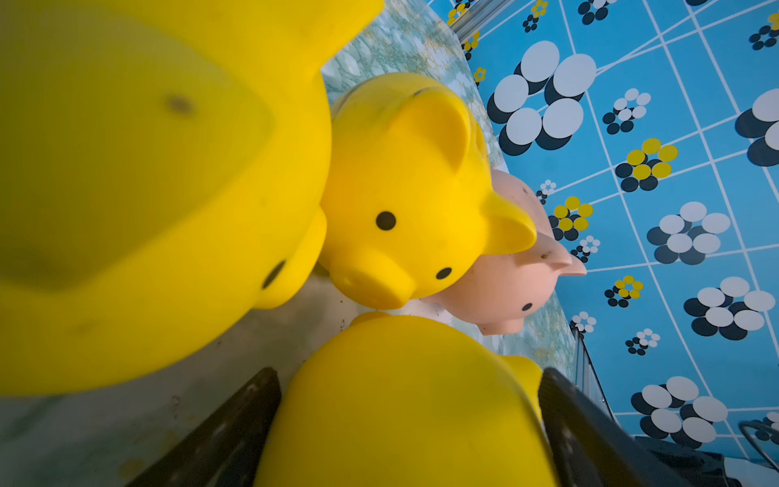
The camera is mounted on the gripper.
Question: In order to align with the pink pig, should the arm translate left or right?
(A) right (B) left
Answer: A

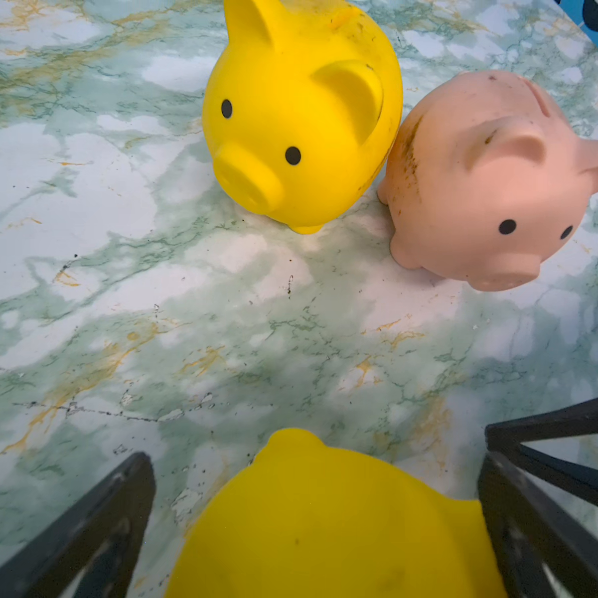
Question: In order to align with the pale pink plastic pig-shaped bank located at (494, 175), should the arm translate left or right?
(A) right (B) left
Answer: A

